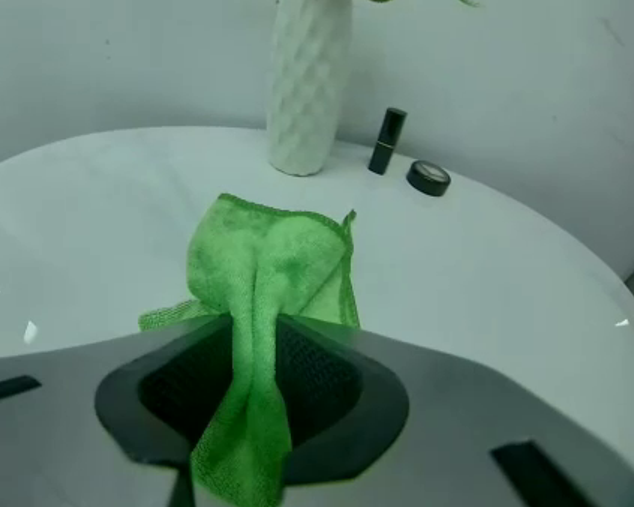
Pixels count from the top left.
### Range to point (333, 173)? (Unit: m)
Seen from the camera, point (333, 173) lies at a depth of 0.243 m.

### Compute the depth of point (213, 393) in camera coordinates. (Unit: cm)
Point (213, 393) appears at a camera distance of 9.2 cm.

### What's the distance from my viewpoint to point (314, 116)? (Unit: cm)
In this image, the depth of point (314, 116) is roughly 17.2 cm.

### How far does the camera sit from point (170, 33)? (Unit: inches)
Relative to the camera, point (170, 33) sits at a depth of 7.0 in.

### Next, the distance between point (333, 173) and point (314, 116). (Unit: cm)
The 3D distance between point (333, 173) and point (314, 116) comes to 7.8 cm.

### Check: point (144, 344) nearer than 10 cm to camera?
Yes

